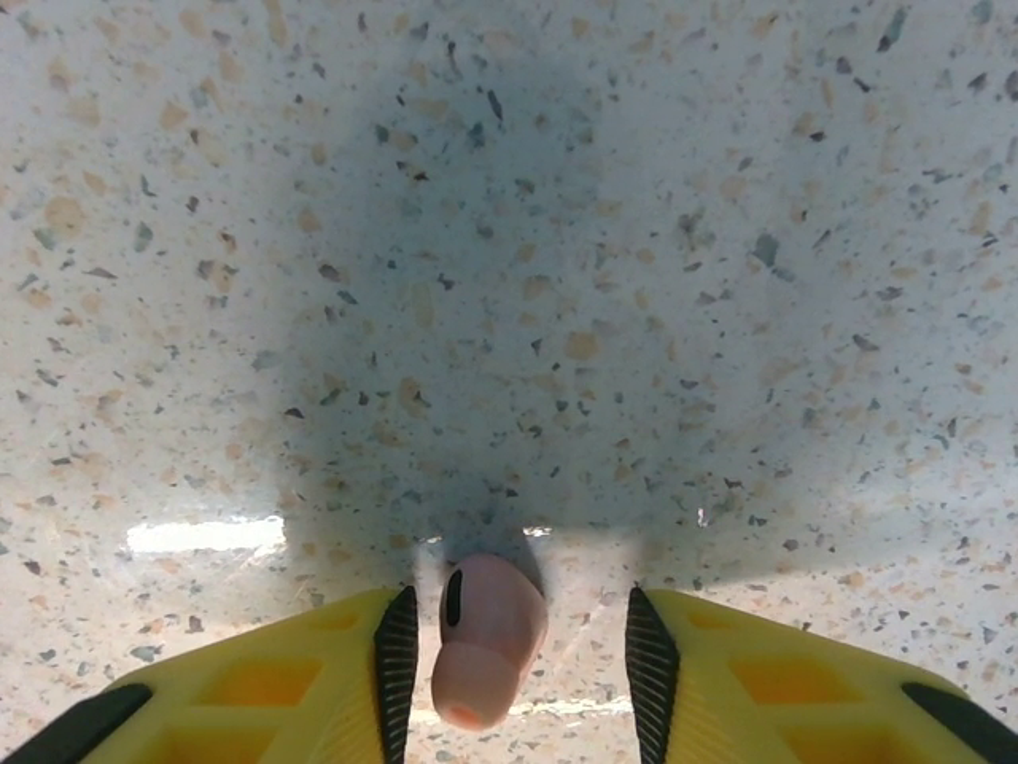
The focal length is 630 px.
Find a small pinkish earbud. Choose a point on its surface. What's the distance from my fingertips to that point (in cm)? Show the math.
Where the fingertips would meet: at (520, 619), depth ≈ 9.3 cm
Small pinkish earbud: at (493, 608), depth ≈ 8.6 cm
Ahead = object depth − fingertip depth = 8.6 − 9.3 = -0.7 cm
Right of the fingertips ≈ -0.4 cm
Down from the fingertips ≈ -0.4 cm
Straight-line distance = √(ahead² + right² + down²) = √((-0.7)² + (-0.4)² + (-0.4)²) = 0.9 cm
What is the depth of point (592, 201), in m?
0.08
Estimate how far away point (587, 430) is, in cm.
8.9
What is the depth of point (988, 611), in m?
0.11
